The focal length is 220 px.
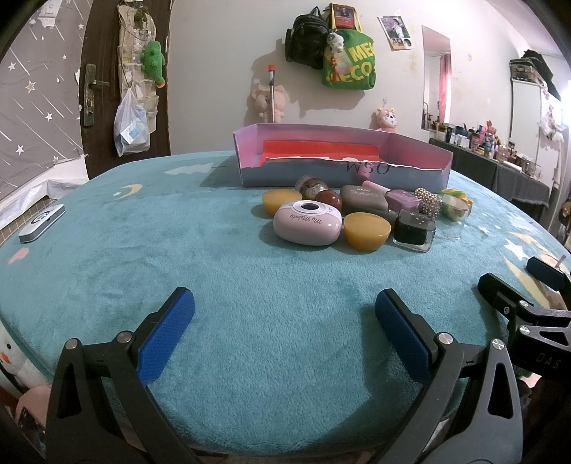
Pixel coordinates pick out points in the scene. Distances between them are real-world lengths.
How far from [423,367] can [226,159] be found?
44.3 cm

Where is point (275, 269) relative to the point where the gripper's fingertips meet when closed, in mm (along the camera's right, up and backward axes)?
(-5, 9, -7)

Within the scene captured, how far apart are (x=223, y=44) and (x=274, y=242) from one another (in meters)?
1.43

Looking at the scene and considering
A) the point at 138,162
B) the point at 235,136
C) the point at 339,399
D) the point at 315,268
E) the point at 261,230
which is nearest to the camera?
the point at 339,399

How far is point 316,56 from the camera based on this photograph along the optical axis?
93.1cm

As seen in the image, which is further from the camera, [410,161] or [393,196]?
[410,161]

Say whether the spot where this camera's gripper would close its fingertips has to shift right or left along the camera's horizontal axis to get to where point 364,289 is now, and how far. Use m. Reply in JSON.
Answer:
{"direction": "right", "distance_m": 0.049}

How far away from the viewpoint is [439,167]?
0.28 metres

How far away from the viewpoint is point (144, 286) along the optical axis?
117 millimetres

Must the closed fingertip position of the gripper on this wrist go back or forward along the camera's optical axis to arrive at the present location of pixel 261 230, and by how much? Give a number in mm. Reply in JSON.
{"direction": "forward", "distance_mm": 49}

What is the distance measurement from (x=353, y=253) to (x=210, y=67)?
56.04 inches

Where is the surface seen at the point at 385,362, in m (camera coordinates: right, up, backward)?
(0.046, -0.061, -0.078)

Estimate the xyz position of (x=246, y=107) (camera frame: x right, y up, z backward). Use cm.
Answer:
(-22.6, 73.4, -118.9)

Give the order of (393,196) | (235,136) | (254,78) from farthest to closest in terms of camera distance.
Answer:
(254,78) > (235,136) > (393,196)

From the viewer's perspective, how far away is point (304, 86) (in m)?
1.13

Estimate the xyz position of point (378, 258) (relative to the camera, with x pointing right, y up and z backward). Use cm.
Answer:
(6.8, -2.2, -14.6)

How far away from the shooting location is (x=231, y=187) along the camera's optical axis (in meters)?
0.27

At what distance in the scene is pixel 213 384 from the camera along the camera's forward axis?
0.07m

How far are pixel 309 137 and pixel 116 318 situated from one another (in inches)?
17.75

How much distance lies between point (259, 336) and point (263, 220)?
116 mm

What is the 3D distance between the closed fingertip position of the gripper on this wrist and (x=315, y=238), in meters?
0.04

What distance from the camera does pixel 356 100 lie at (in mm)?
1176

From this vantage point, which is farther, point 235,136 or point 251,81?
point 251,81

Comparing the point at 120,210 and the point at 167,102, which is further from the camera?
the point at 167,102

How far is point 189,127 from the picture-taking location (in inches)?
48.24

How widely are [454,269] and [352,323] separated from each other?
0.10 metres

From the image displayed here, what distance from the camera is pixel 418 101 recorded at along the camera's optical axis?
1.16 meters
